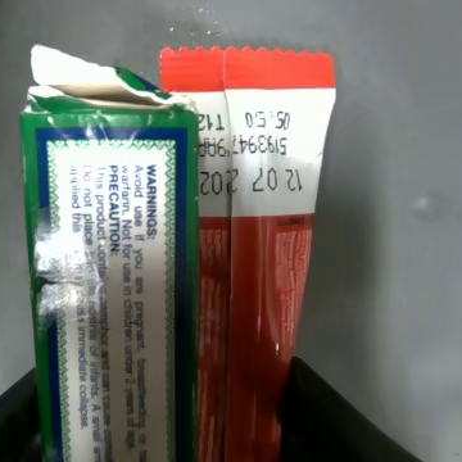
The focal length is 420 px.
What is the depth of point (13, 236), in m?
0.10
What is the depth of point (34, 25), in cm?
8.9
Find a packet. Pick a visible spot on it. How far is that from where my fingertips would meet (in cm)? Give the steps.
Where the fingertips would meet: pixel (168, 379), depth ≈ 9.5 cm
Packet: pixel (190, 66), depth ≈ 8.5 cm
Ahead = object depth − fingertip depth = 8.5 − 9.5 = -1.0 cm
Right of the fingertips ≈ 0.5 cm
Down from the fingertips ≈ -6.8 cm
Total distance = √(ahead² + right² + down²) = √((-1.0)² + 0.5² + (-6.8)²) = 6.9 cm
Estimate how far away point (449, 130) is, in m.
0.09
